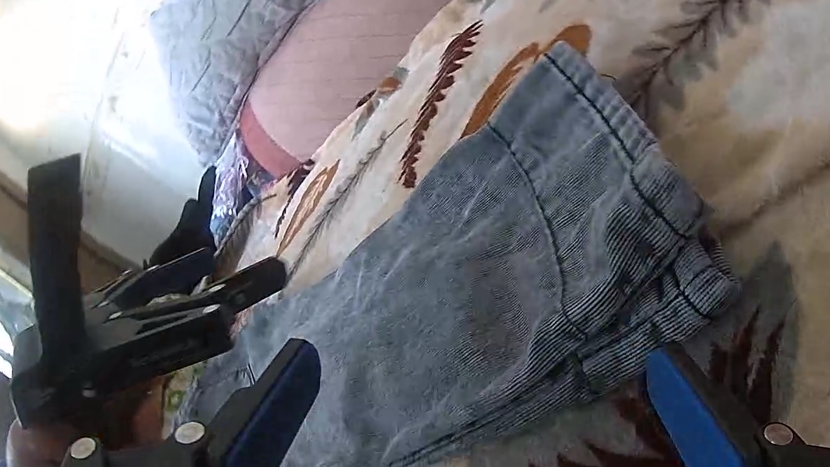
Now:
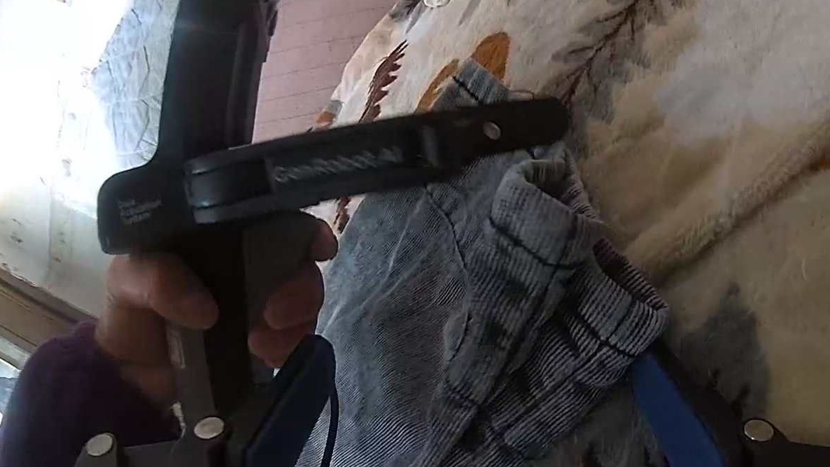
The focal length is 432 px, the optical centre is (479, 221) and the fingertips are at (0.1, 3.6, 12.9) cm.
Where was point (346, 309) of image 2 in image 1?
[416, 251]
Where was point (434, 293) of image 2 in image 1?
[512, 240]
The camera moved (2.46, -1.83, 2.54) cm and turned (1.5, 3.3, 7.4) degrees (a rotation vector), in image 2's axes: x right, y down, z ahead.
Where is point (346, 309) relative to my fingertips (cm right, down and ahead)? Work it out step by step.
Match in image 1: (416, 251)
Lens distortion: too large to triangulate
Depth ≈ 23.0 cm
Right of the camera ≈ -7.5 cm
Down from the camera ≈ 4.9 cm
From the fingertips = (right, down, depth) - fingertips = (-7.5, 4.9, 23.0) - (0.1, 3.6, 12.9) = (-7.6, 1.3, 10.1) cm
Is that point where the fingertips would close? no
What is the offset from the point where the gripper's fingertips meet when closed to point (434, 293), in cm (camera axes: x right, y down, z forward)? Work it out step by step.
Match in image 1: (512, 240)
Lens distortion: small
Without the rotation = (512, 240) rotated by (-1.5, -3.3, -7.4) degrees = (490, 248)
Shift in x = 490 - 434 = 56 px
Pixels from centre = 490 - 479 = 11 px
Depth = (focal length * move right - pixels from centre * move ahead) / shift = (432 * 2.46 - 11 * 2.54) / 56 = (1062.72 - 27.94) / 56 = 1034.78 / 56 = 18.5 cm
Right of the camera = (x - centre x) * depth / focal length = (434 - 479) * 18.5 / 432 = -1.9 cm
Down from the camera = (y - centre y) * depth / focal length = (293 - 221) * 18.5 / 432 = 3.1 cm
From the fingertips = (right, down, depth) - fingertips = (-1.9, 3.1, 18.5) - (0.1, 3.6, 12.9) = (-2.0, -0.5, 5.6) cm
Is that point where the fingertips would close? no
